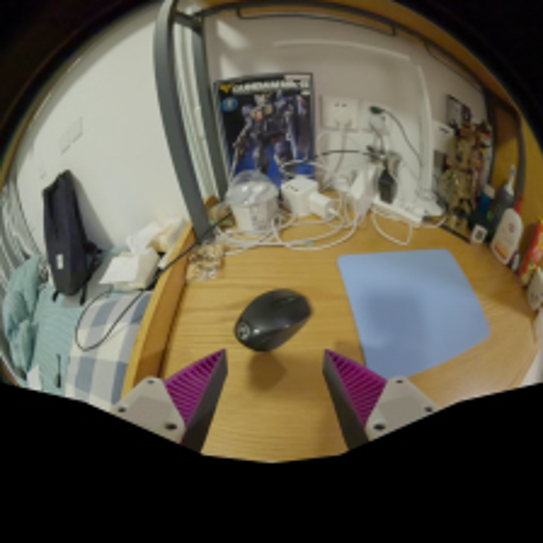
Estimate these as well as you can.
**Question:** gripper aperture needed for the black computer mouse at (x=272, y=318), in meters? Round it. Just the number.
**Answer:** 0.06

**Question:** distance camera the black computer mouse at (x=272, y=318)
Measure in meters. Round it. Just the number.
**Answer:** 0.24

